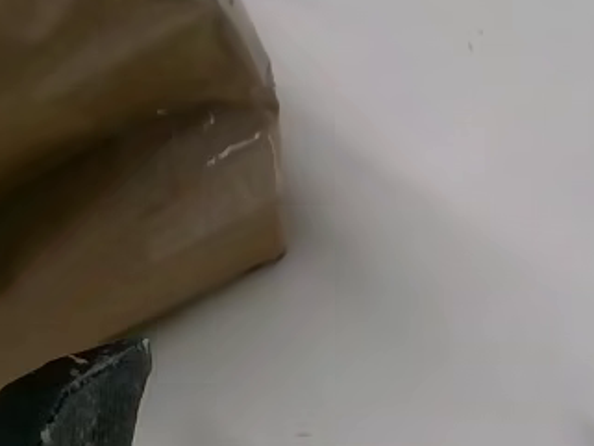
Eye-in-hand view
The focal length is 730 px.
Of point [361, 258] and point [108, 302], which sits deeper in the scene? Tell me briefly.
Ranking point [361, 258] and point [108, 302] by depth, the farther comes out as point [361, 258].
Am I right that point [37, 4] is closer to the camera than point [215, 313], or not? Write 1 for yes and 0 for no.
1
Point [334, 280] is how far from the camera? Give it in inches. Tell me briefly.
Point [334, 280] is at a depth of 6.7 inches.
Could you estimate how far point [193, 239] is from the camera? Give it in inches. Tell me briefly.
From where the picture was taken, point [193, 239] is about 5.9 inches away.
